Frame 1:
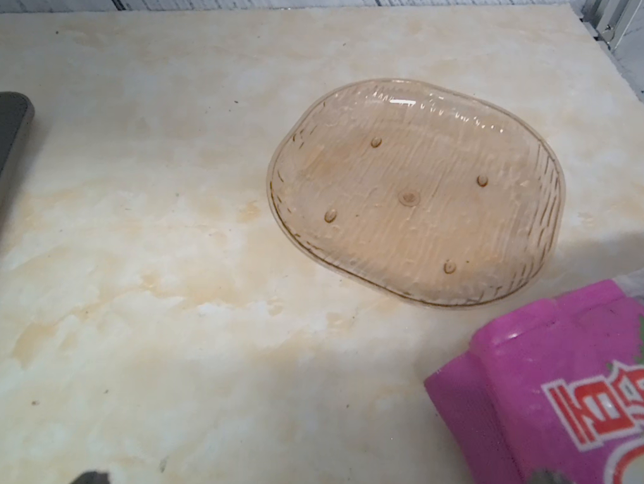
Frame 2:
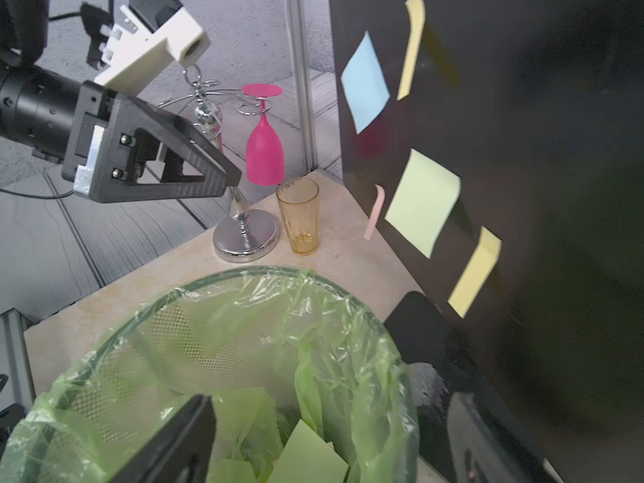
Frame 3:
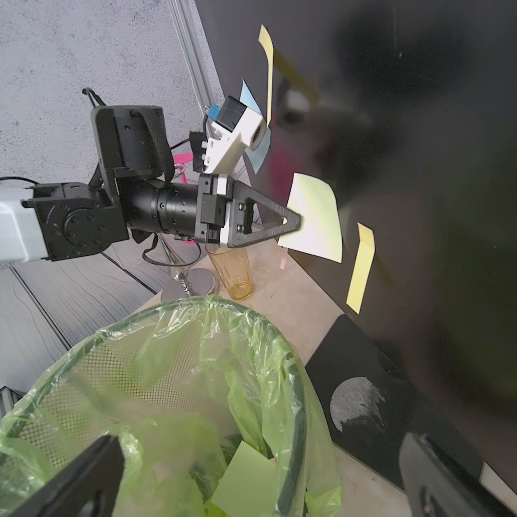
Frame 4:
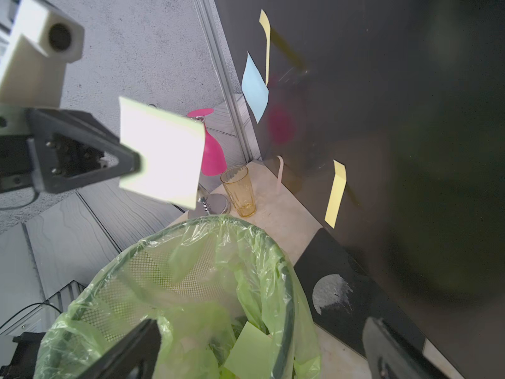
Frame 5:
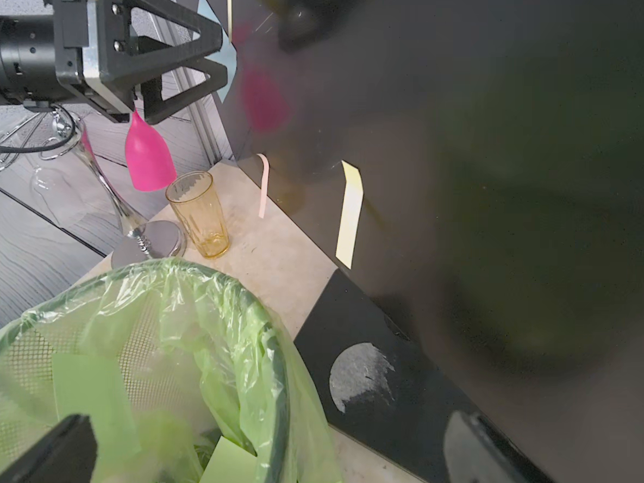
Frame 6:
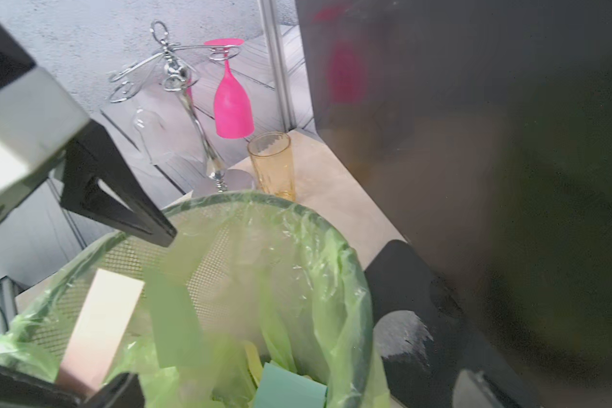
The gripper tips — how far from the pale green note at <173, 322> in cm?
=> 20.9 centimetres
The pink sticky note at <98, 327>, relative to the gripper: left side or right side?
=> left
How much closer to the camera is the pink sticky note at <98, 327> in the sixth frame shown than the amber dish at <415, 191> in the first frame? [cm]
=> 8.4 centimetres
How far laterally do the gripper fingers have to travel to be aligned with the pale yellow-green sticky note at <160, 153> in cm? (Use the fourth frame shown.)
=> left 9.1 centimetres
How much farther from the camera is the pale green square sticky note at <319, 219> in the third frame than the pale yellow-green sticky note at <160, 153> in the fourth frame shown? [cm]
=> 10.7 centimetres
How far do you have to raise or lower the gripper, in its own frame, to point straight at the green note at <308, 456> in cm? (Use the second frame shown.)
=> down 28.0 centimetres
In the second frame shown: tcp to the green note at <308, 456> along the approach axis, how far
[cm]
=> 13.1 centimetres
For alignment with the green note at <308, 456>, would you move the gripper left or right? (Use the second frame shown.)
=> left
